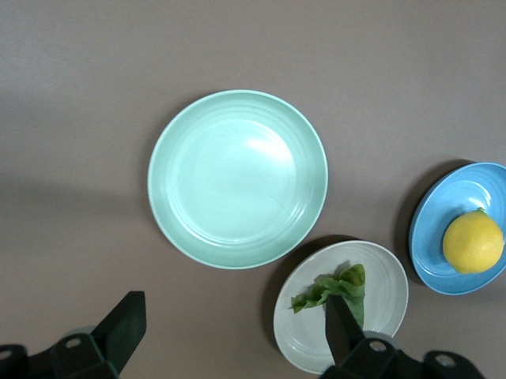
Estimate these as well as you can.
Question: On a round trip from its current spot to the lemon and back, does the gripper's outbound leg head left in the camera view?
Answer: no

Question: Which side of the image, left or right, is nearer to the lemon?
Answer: right

